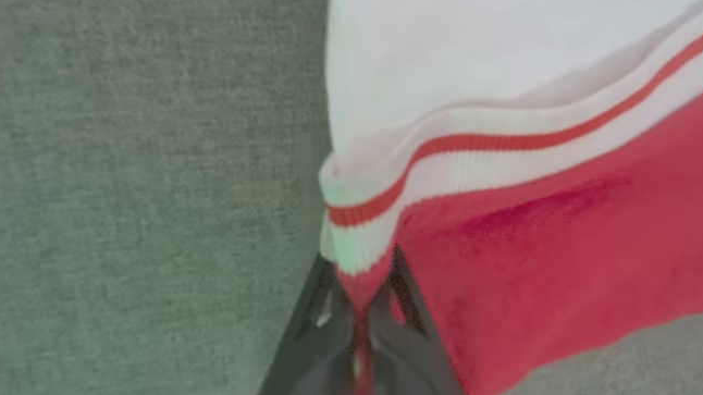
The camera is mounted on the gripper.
In the real scene, the spot at pixel column 124, row 244 and the spot at pixel column 582, row 268 are separated by 10.9 centimetres, point to point.
The distance from the camera to the spot at pixel column 283, row 79 is 11.7 centimetres.
The spot at pixel column 124, row 244 lies at roughly 12.0 centimetres from the camera.
